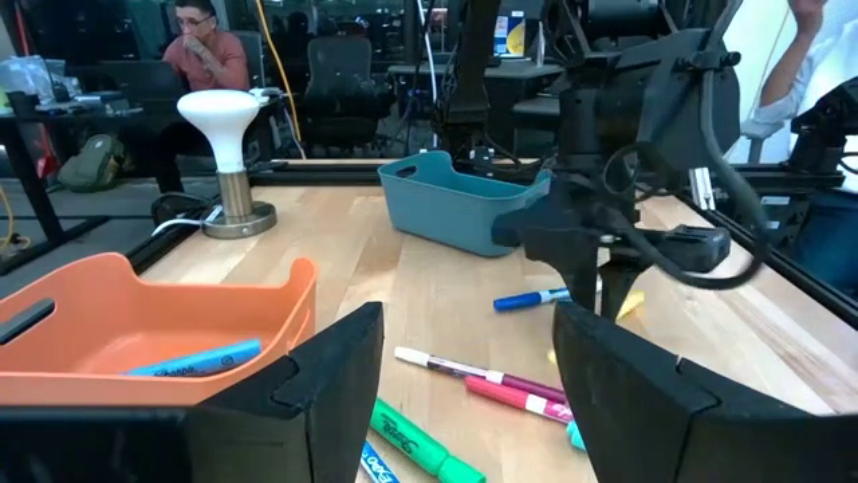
[request] Does the orange bin at [126, 322] lie closer than 0.2 m to the tips of the claw?
[reply] no
[request] In the wrist camera's image, what's the vertical gap between the blue marker at [207, 362] and the gripper's pointing direction?
[reply] 0.139 m down
[request] Which way must you shift to be aligned with the blue marker at [207, 362]: left or right?
[reply] left
[request] Q: lateral offset of the green marker at [416, 443] from the end effector's fingertips.
[reply] 0.021 m to the left
